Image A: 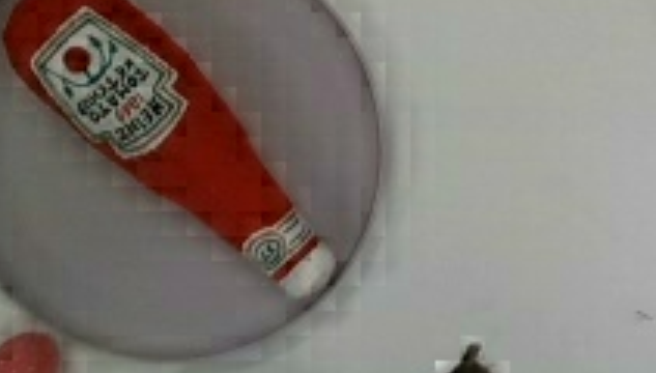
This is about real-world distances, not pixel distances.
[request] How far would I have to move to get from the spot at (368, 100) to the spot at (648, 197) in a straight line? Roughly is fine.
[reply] 18 cm
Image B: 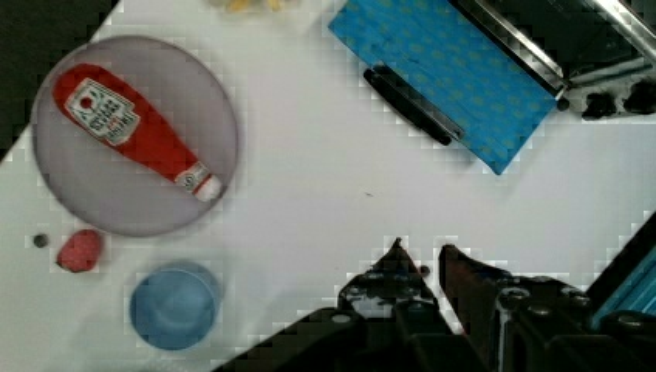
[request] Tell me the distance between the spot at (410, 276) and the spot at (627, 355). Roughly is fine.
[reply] 7 cm
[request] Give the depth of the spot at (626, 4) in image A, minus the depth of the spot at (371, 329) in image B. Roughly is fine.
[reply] 46 cm
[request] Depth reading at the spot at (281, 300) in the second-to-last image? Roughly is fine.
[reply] 57 cm
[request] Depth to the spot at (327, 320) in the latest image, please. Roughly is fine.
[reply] 11 cm
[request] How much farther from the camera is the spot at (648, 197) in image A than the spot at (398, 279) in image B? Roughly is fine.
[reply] 42 cm
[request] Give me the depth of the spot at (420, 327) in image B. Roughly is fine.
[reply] 10 cm
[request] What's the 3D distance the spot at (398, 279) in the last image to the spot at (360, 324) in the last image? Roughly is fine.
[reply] 3 cm
